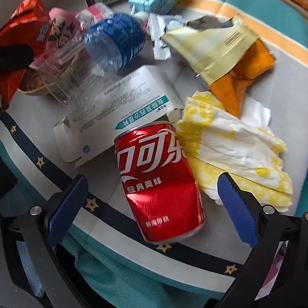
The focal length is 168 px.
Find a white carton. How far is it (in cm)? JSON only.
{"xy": [116, 106], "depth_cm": 16.2}
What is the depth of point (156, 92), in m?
0.16
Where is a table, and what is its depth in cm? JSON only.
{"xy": [289, 95], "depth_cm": 16.8}
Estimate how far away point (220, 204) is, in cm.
12.5
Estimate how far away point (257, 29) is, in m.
0.20
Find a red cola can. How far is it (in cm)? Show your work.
Location: (159, 179)
Edge pixels: (125, 197), (191, 170)
Size in the image = sqrt((191 - 125)^2 + (197 - 170)^2) = 71 px
True size: about 5.4 cm
Depth = focal length * true size / size in the image = 168 * 5.4 / 71 = 12.8 cm
